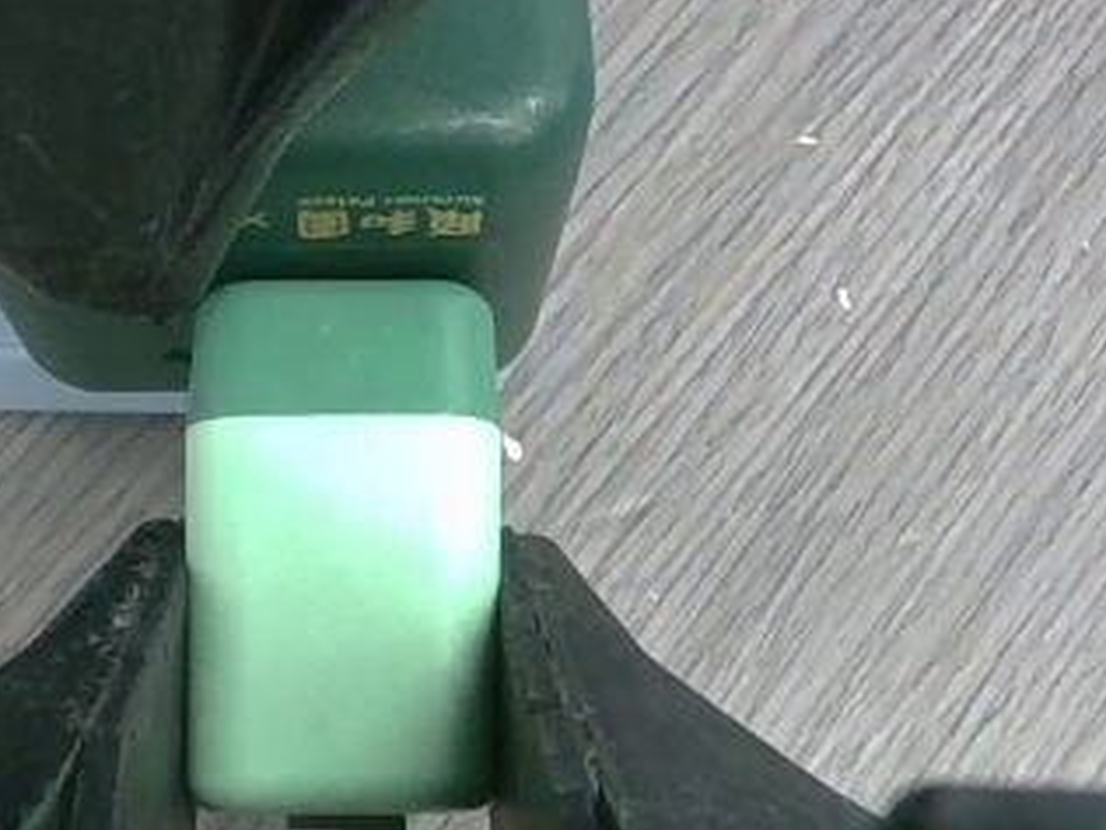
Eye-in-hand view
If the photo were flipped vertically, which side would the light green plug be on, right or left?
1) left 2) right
1) left
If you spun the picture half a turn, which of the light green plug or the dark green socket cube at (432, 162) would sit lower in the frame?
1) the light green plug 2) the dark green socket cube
2) the dark green socket cube
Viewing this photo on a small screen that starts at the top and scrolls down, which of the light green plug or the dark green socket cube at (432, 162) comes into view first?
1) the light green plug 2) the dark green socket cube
2) the dark green socket cube
